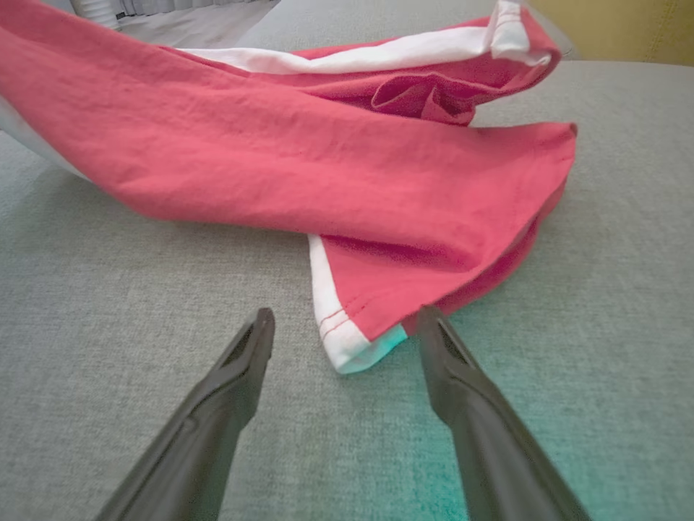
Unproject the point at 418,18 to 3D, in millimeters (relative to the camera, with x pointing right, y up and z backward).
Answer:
(105, 357, -553)

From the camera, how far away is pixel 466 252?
0.132 m

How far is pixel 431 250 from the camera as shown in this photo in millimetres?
140

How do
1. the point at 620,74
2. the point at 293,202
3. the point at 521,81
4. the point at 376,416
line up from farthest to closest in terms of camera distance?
1. the point at 620,74
2. the point at 521,81
3. the point at 293,202
4. the point at 376,416

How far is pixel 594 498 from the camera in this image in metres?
0.106

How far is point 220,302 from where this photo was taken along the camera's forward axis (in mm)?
158

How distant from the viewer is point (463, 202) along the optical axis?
15.5 centimetres

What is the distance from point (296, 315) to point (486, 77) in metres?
0.144

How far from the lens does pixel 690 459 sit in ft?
0.366

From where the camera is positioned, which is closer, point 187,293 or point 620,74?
point 187,293

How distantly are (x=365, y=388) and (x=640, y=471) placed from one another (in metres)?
0.095

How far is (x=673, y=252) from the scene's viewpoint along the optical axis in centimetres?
17.0

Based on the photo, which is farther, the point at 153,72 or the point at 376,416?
the point at 153,72

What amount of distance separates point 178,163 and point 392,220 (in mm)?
96

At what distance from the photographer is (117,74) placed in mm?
179

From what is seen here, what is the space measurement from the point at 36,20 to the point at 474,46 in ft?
0.685

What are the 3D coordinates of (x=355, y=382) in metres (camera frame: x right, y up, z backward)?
(0.003, -0.047, -0.133)
